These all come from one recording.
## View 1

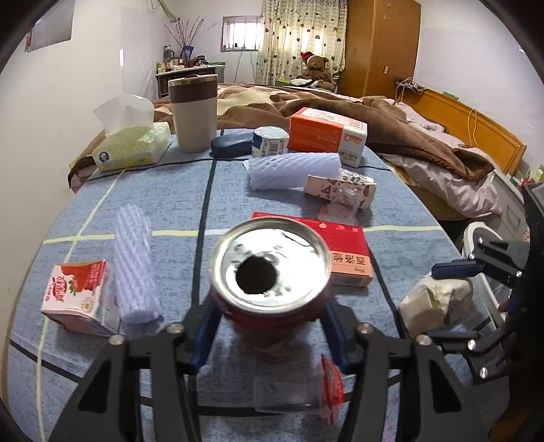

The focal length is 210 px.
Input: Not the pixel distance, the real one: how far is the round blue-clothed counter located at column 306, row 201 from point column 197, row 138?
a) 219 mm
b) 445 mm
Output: a
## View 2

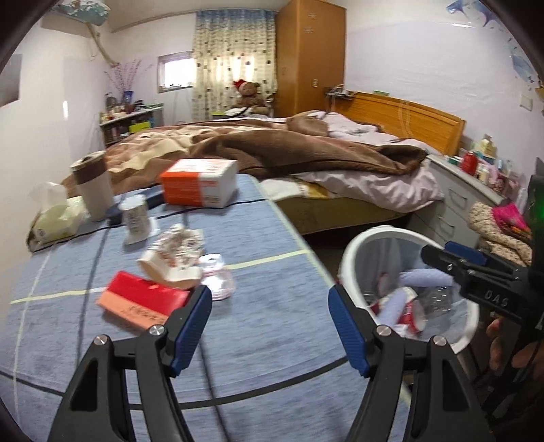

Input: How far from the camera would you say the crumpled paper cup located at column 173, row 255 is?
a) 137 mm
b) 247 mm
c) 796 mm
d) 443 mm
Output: b
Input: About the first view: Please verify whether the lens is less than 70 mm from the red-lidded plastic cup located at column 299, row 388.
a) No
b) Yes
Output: a
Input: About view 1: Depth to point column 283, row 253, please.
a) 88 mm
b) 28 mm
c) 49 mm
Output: a
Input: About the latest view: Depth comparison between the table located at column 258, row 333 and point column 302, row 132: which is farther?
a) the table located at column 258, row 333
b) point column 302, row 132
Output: b
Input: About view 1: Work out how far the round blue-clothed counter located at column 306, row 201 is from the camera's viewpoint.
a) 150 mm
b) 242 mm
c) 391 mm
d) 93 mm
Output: b
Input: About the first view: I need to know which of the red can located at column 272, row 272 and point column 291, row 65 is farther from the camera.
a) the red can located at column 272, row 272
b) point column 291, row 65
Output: b
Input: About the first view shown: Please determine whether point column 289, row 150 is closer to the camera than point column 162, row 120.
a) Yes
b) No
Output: a
